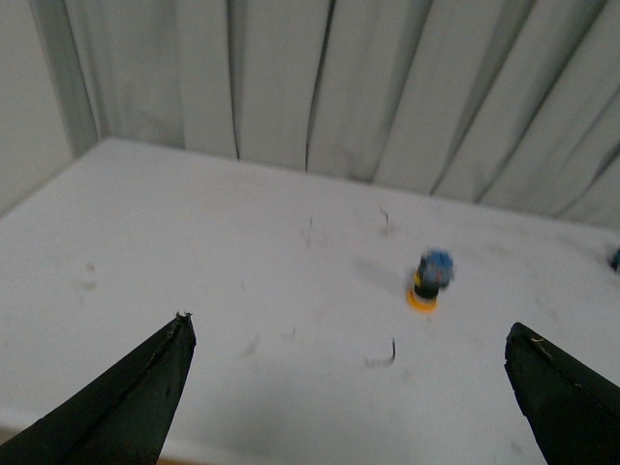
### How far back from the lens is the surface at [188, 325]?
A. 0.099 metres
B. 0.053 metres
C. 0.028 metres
A.

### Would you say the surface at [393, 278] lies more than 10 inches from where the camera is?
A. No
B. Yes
B.

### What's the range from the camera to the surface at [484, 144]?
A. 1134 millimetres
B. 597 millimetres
B.

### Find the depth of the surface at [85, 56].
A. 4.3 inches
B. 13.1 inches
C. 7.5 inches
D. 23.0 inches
D.

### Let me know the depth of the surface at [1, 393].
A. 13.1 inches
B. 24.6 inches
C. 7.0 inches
A.

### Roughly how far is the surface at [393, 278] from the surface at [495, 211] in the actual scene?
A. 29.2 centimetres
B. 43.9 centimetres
A.

